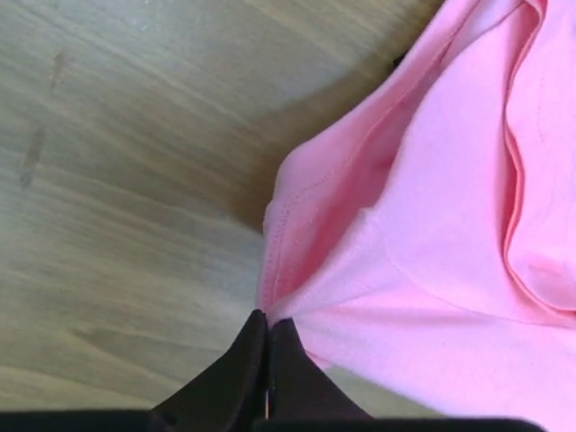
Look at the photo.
[INFO] distance camera to the cloth at <525, 200>: 23.8 centimeters
[INFO] depth to the spot at <42, 210>: 20.2 centimeters
[INFO] the spot at <122, 284> z distance from camera: 21.8 centimeters
[INFO] depth reading for the spot at <203, 5>: 20.2 centimeters
[INFO] the cloth at <525, 200> distance from the spot at <42, 210>: 21.0 centimeters
[INFO] the spot at <411, 182> distance to camera: 21.7 centimeters
[INFO] the spot at <166, 113> depth (from camera): 20.7 centimeters
